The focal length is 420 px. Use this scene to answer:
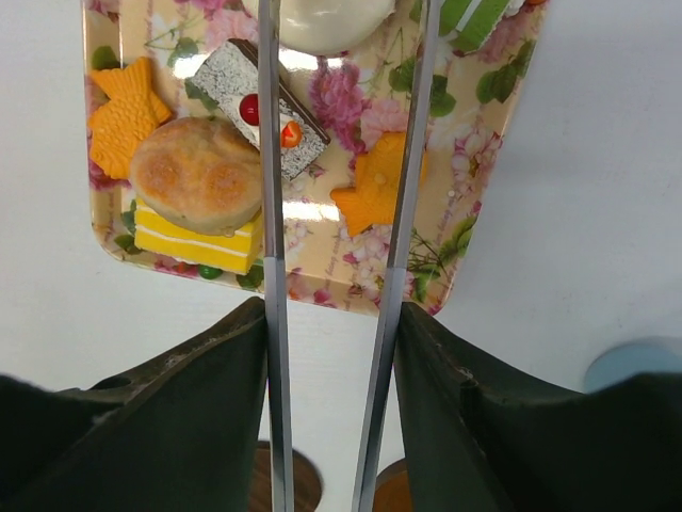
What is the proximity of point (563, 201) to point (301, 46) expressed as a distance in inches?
6.37

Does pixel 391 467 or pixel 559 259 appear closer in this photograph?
pixel 559 259

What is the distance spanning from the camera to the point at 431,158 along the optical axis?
22.6 centimetres

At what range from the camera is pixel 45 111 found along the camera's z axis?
0.766ft

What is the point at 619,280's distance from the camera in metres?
0.246

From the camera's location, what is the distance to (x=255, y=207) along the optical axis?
20.1cm

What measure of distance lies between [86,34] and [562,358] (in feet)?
1.076

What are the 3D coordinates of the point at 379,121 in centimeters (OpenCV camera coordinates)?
(2.2, -6.9, 21.9)

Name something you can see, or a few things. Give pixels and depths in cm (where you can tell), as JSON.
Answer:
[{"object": "light-blue cup", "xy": [639, 363], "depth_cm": 25.0}, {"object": "white cake", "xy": [320, 21], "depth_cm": 17.4}, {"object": "yellow cake", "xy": [196, 244], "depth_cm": 22.6}, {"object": "orange star", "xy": [368, 192], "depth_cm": 22.1}, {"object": "grey slice", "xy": [256, 101]}, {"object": "orange fish biscuit", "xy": [126, 112], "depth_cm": 21.1}]

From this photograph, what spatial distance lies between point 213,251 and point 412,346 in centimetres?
14.9

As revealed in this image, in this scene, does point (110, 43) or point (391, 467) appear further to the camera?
point (391, 467)

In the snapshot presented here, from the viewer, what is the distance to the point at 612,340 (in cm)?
26.2

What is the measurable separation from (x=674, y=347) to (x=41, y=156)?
0.404 metres

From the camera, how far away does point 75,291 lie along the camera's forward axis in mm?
279

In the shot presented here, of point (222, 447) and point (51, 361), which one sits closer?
point (222, 447)

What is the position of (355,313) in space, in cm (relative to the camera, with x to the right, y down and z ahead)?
(1.1, 3.9, 26.9)

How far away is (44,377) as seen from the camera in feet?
1.021

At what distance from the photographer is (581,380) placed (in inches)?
10.82
